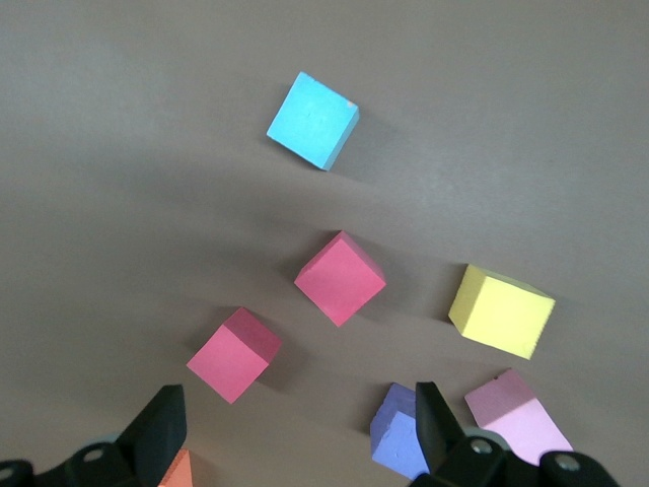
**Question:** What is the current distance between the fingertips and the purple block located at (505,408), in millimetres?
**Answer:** 282 millimetres in a straight line.

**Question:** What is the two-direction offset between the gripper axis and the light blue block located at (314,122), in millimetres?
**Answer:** It's 3 millimetres right and 144 millimetres up in the gripper's frame.

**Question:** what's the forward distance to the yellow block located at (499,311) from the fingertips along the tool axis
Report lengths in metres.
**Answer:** 0.176 metres forward.

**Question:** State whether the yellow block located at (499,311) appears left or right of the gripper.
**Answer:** Right.

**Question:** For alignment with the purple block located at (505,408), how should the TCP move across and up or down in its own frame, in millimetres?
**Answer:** The sideways and vertical offset from the gripper's axis to the purple block located at (505,408) is 179 millimetres right and 115 millimetres down.

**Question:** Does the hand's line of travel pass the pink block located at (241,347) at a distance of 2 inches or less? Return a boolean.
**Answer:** false

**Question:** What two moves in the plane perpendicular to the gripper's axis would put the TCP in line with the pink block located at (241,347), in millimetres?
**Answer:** In the tool frame, pointing the fingers straight at the pink block located at (241,347) calls for a shift of 67 millimetres left and 61 millimetres down.

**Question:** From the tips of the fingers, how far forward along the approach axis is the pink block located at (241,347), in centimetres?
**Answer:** Approx. 20.2 centimetres.

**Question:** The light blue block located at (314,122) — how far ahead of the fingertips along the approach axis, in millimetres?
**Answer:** 190 millimetres ahead.

